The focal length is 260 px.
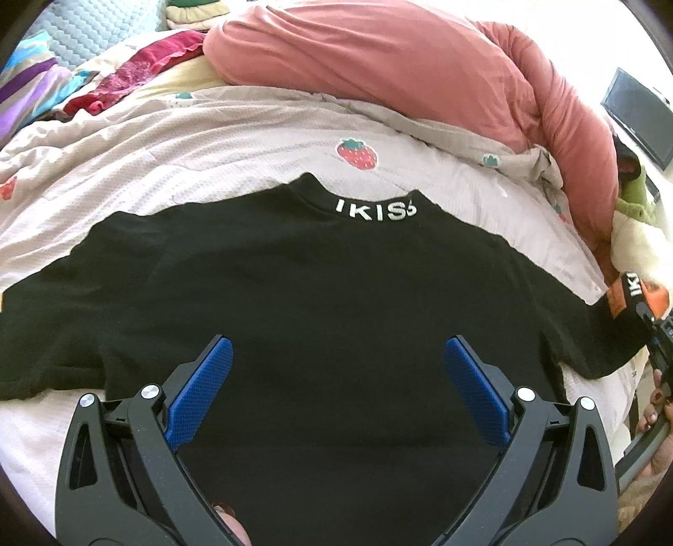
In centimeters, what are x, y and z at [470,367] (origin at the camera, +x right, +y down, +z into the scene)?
(5.2, 3.8, 8.4)

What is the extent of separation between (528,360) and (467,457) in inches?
4.78

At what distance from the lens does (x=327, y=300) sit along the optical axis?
19.3 centimetres

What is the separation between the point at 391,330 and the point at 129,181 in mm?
324

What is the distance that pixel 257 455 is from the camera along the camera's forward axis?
116 millimetres

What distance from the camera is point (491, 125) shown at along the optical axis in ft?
1.243

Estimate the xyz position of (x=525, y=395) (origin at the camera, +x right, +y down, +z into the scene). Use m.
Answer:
(0.063, 0.042, 0.061)

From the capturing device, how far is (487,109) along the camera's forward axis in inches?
14.07

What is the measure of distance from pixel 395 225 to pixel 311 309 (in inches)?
5.11

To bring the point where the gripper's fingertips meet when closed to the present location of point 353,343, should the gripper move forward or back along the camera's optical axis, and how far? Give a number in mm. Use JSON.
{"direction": "forward", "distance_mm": 47}

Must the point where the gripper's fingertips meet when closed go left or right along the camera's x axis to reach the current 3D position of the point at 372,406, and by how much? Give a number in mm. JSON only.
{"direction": "right", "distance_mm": 24}

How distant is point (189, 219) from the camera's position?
0.657 feet

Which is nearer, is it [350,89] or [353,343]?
[353,343]

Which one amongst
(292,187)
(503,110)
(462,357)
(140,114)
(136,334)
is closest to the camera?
(462,357)

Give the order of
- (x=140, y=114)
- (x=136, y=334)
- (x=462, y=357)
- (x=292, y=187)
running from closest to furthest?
(x=462, y=357) < (x=136, y=334) < (x=292, y=187) < (x=140, y=114)

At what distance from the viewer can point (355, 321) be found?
188 millimetres

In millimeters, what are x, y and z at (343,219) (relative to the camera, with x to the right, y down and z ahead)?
(7, -47, 246)

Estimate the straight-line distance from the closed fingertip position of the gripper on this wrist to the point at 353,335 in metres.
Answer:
0.054

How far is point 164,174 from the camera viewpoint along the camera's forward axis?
235mm

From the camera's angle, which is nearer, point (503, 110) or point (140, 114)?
point (140, 114)

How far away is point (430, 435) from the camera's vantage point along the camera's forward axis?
144 millimetres

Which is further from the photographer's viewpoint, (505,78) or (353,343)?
(505,78)

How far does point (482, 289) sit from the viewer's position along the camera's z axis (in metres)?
0.234

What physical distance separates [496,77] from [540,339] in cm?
45.3

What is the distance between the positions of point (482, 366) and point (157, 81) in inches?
30.44

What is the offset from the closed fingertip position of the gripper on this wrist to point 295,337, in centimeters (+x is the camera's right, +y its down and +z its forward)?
(-2.7, 1.2, 3.9)
